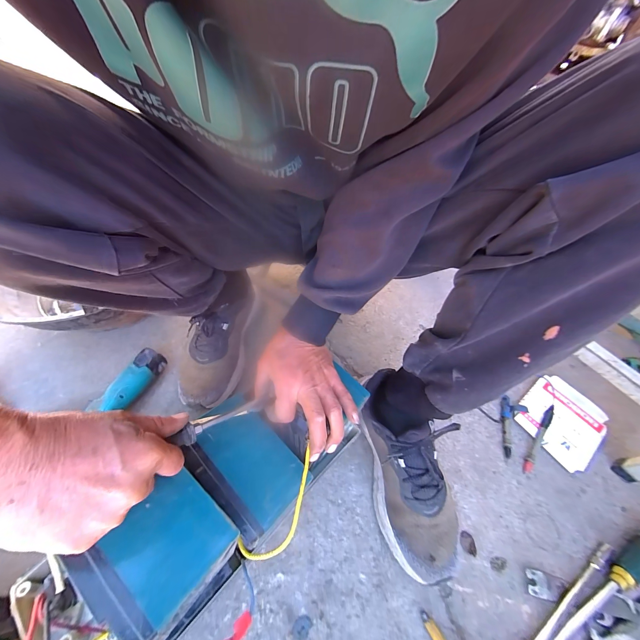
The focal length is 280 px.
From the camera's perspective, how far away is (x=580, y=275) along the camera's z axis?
0.652 feet

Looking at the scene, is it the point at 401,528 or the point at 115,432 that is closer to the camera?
the point at 115,432

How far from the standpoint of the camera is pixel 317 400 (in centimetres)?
32.0

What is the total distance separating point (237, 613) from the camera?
0.353m

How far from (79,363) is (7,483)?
18.03 inches

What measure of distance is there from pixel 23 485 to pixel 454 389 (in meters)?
0.346

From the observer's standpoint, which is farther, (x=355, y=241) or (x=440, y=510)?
(x=440, y=510)

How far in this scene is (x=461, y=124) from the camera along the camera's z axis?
8.48 inches

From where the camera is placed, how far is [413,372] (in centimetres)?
34.8

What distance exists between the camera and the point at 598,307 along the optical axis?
0.692ft

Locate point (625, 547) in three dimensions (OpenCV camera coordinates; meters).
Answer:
(0.440, 0.328, 0.407)

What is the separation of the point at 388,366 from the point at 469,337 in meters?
0.313

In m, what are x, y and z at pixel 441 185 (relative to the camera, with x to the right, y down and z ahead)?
(0.109, -0.120, 0.254)

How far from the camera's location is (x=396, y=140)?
238mm

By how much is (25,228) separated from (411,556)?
0.502 m

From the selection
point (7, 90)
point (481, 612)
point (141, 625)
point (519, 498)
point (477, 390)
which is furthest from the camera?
point (519, 498)

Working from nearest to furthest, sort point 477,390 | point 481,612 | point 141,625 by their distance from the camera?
1. point 141,625
2. point 477,390
3. point 481,612

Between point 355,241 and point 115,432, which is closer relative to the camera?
point 115,432

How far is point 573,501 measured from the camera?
452mm

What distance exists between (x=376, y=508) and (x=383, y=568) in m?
0.070

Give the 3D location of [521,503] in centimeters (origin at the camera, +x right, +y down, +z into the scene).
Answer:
(31.5, 28.7, 44.2)

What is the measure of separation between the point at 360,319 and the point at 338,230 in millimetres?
343

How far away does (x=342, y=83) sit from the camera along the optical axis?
6.93 inches
